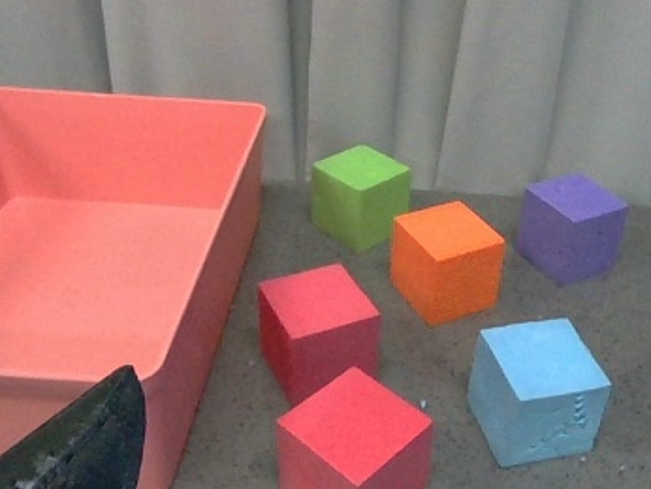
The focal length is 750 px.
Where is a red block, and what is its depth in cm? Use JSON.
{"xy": [356, 444], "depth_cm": 38.0}
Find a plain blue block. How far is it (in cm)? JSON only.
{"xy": [537, 388], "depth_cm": 42.0}
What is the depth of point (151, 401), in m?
0.361
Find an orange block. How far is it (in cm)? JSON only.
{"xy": [448, 256], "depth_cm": 52.6}
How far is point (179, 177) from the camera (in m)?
0.655
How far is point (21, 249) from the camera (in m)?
0.604
